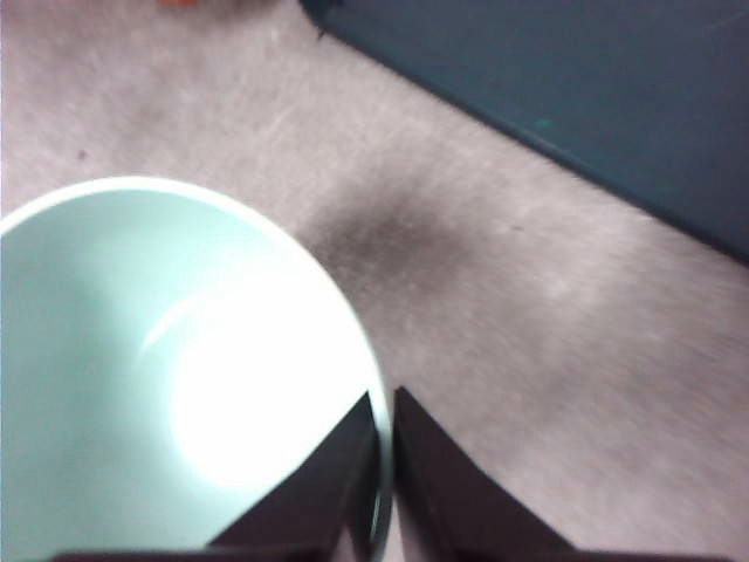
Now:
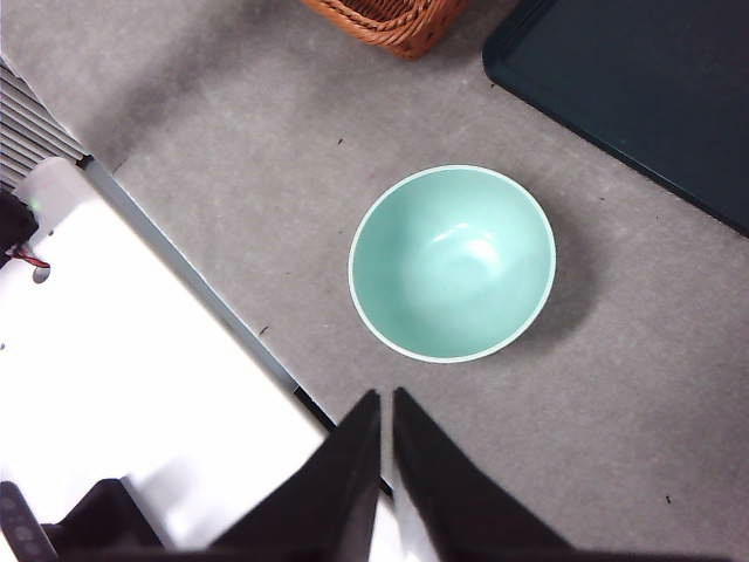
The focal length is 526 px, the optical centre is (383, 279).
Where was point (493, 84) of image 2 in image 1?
[321, 34]
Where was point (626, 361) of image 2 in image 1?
[590, 531]
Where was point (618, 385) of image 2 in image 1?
out of view
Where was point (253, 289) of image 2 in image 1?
out of view
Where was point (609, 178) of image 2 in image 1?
[527, 190]
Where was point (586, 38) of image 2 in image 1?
out of view
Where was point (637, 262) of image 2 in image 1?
[589, 343]
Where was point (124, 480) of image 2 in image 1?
out of view
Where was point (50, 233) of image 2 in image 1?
out of view
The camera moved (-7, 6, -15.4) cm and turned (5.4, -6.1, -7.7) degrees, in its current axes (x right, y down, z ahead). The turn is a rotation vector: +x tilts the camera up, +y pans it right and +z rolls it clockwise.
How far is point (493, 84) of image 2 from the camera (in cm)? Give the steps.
Same point in image 1: (321, 34)
Lens distortion: small
Without the rotation = (321, 34) rotated by (-5.4, 6.1, 7.7) degrees = (407, 91)
Parallax in x = 407 - 493 = -86 px
Pixels from centre = 407 - 383 = 24 px
Depth = (focal length * move right - pixels from centre * move ahead) / parallax = (526 * (-7) - 24 * (-15.4)) / (-86) = (-3682 - (-369.6)) / (-86) = -3312.4 / (-86) = 38.5 cm
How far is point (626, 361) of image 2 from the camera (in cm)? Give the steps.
Same point in image 1: (590, 531)
Lens distortion: small
Without the rotation = (590, 531) rotated by (-5.4, 6.1, 7.7) degrees = (628, 642)
Parallax in y = 642 - 361 = 281 px
Pixels from centre = 642 - 279 = 363 px
Depth = (focal length * move down - pixels from centre * move ahead) / parallax = (526 * 6 - 363 * (-15.4)) / 281 = (3156 - (-5590.2)) / 281 = 8746.2 / 281 = 31.1 cm
